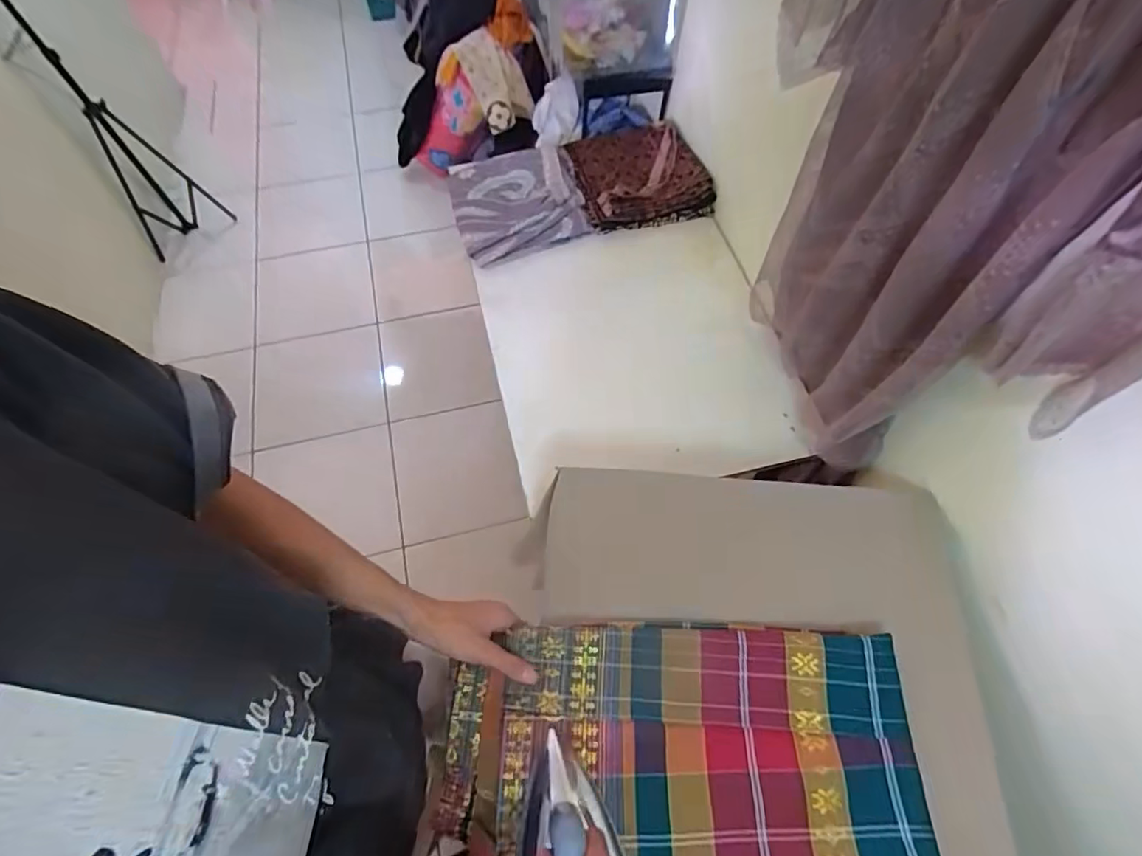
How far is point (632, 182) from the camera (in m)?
1.109
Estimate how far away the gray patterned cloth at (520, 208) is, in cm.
111.0
